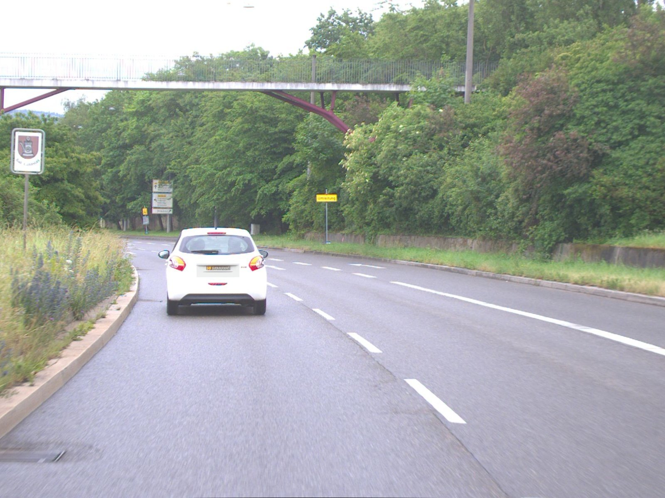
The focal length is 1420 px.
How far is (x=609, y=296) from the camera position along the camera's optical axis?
30.6 m

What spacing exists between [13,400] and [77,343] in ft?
15.3

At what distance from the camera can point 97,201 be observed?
5016 centimetres

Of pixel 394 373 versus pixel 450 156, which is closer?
pixel 394 373

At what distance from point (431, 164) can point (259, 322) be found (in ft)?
109

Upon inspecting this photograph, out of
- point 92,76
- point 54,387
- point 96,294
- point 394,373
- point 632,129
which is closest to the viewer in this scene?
point 54,387

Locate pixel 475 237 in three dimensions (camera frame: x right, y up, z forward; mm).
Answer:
(5289, 430, 52713)

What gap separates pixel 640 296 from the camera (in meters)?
28.6

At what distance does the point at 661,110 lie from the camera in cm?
3880

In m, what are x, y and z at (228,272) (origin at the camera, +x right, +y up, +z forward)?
(-1.67, -0.38, 22.76)

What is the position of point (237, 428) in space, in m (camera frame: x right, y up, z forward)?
(-0.73, -1.37, 10.90)

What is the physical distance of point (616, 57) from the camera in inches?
1932

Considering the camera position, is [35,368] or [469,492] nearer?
[469,492]

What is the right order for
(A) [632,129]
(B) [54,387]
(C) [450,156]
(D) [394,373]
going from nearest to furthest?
(B) [54,387], (D) [394,373], (A) [632,129], (C) [450,156]

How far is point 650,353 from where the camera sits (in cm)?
1732

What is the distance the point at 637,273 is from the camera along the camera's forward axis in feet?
107

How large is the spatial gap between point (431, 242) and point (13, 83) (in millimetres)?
21370

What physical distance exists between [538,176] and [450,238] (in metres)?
16.8

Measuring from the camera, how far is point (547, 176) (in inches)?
1558

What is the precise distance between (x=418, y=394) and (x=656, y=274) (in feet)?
68.8

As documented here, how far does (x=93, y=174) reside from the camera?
49607 mm

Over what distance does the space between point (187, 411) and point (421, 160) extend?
45.9m

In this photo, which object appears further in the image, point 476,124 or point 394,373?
point 476,124
